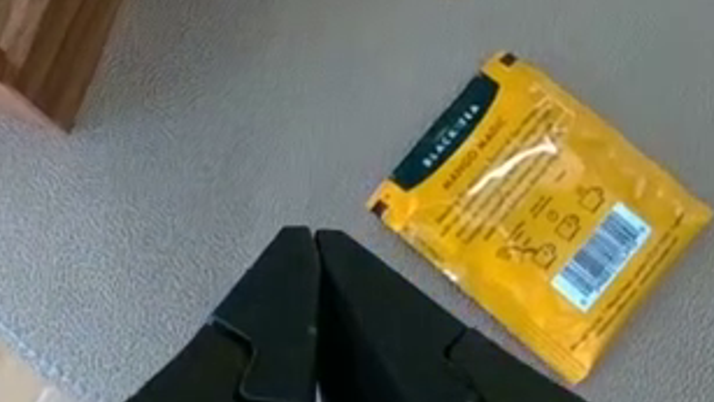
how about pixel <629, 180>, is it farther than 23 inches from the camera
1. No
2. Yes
1
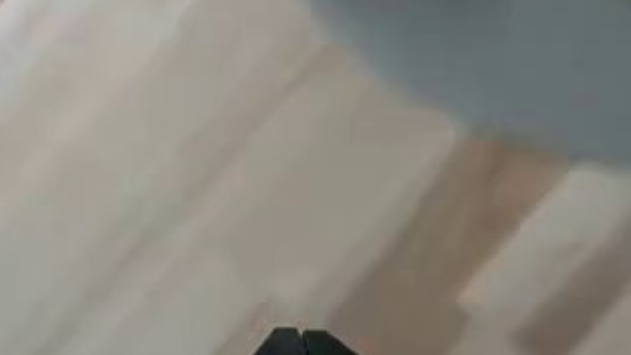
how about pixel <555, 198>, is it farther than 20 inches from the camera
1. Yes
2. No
2
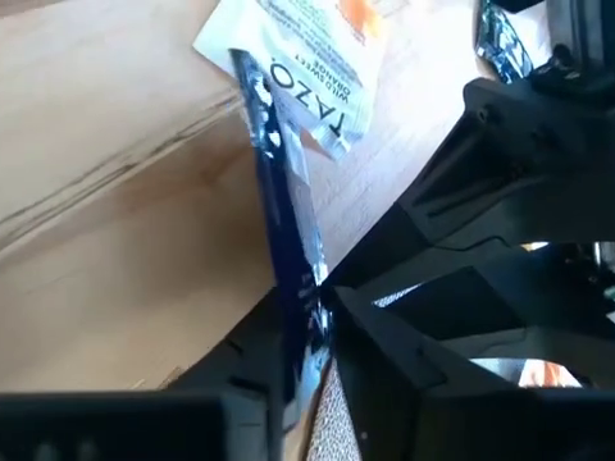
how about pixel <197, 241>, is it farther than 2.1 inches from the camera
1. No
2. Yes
2
